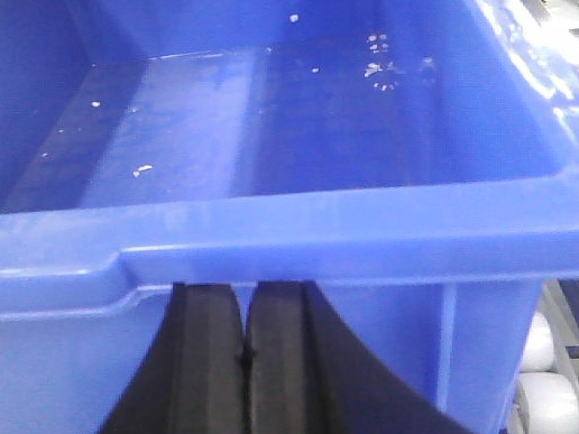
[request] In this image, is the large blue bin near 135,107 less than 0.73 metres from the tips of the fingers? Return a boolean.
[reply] True
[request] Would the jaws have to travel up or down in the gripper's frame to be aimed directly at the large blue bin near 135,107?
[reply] Down
